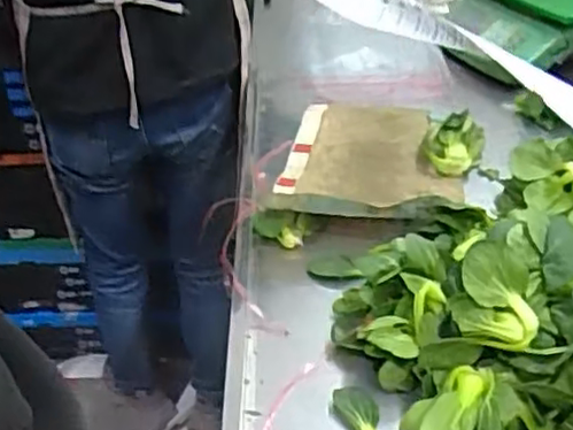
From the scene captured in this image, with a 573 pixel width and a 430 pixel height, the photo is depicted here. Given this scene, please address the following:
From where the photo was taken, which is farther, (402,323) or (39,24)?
(39,24)

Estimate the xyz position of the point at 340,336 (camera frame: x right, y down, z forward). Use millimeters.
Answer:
(56, 127, 783)

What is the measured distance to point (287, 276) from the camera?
90.5 cm

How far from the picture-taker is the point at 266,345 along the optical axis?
791mm

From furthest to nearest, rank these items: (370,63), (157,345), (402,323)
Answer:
(157,345)
(370,63)
(402,323)

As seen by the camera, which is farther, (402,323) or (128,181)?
(128,181)

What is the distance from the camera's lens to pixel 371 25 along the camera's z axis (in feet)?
4.756

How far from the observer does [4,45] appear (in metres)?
1.338

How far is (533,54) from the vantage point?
1.256m

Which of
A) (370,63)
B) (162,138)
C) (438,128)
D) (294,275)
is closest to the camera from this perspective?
(294,275)

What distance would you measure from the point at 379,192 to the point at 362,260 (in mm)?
232

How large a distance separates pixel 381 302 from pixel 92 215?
0.715m

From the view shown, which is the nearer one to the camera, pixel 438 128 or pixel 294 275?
pixel 294 275

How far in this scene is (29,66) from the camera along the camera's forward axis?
44.12 inches

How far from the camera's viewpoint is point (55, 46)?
3.581ft

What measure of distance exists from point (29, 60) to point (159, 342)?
906 millimetres

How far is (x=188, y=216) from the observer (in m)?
1.443

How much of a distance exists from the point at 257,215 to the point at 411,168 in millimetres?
259

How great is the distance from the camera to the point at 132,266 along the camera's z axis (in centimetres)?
140.8

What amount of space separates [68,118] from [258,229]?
420mm

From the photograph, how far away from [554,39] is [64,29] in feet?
2.494

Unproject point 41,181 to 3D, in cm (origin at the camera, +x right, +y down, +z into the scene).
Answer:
(-50.3, -6.9, 153.7)

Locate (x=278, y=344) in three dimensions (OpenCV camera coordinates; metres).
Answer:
(-0.009, 0.137, 0.793)
